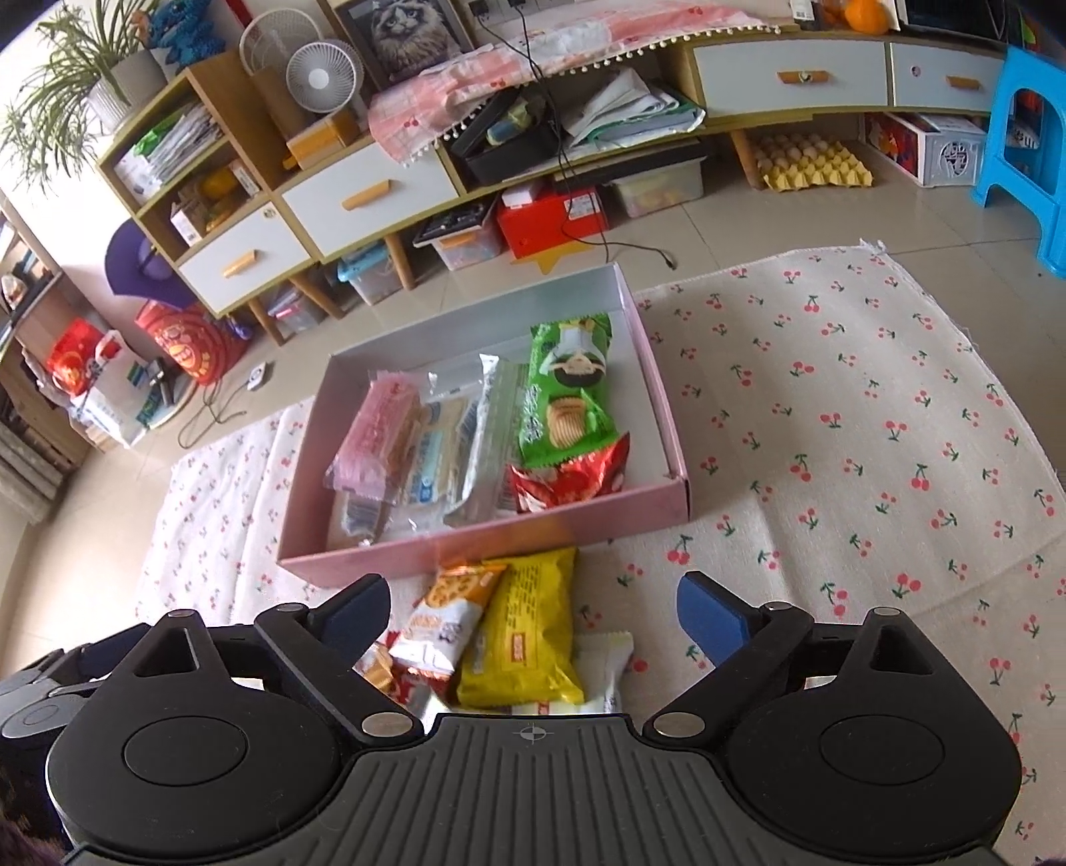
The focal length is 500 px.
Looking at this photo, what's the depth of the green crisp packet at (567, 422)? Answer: 281 mm.
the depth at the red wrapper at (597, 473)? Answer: 252 mm.
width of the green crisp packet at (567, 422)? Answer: 47 mm.
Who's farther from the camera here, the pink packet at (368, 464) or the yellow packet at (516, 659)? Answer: The pink packet.
